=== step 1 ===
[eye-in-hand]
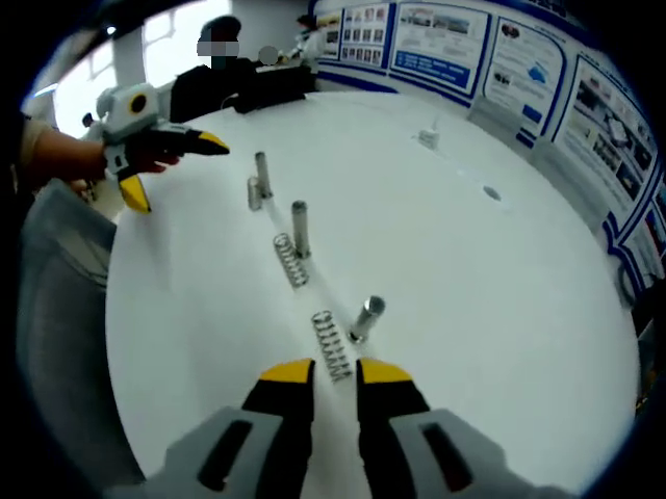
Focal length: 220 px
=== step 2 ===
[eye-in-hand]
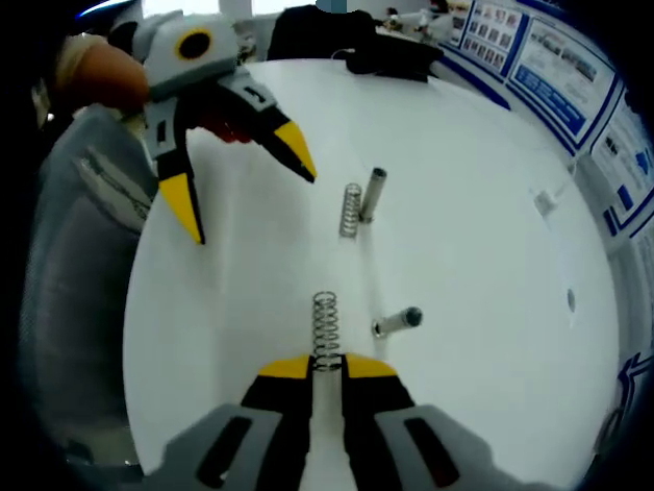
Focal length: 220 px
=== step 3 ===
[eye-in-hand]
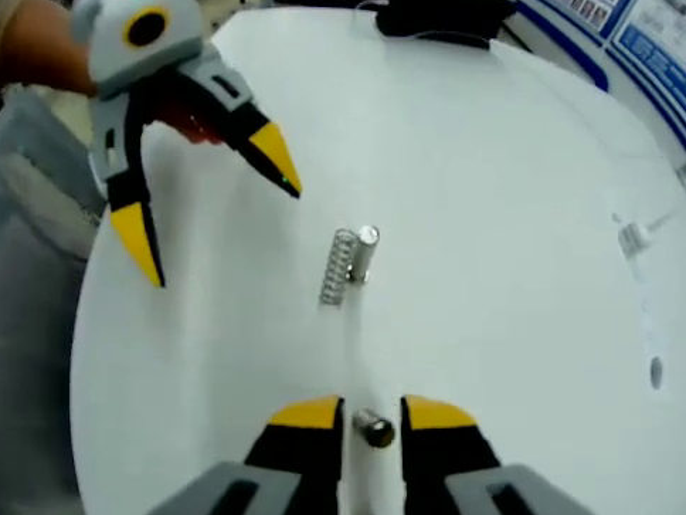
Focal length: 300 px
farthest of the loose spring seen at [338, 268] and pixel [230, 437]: the loose spring seen at [338, 268]
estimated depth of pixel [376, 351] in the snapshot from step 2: 14.8 cm
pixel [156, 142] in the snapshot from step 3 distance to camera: 25.7 cm
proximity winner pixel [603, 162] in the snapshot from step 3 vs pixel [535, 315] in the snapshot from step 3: pixel [535, 315] in the snapshot from step 3
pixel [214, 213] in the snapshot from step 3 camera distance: 22.5 cm
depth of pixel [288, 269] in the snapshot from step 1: 18.7 cm
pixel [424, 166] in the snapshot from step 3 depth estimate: 26.3 cm
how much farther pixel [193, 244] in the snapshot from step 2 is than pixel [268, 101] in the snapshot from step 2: 3.4 cm
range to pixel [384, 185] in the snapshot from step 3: 24.9 cm
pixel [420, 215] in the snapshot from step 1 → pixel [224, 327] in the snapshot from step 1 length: 24.0 cm
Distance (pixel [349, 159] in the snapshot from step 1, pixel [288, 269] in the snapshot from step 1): 21.6 cm
